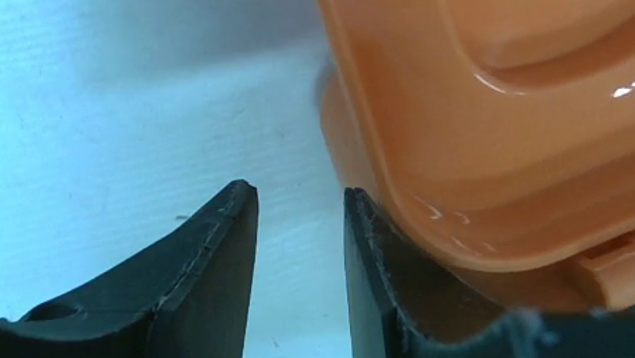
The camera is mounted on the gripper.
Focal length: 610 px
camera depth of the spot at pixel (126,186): 0.21 m.
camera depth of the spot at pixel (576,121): 0.21 m.
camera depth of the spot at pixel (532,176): 0.21 m.
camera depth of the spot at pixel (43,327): 0.07 m.
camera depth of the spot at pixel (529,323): 0.03 m.
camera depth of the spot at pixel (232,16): 0.18 m.
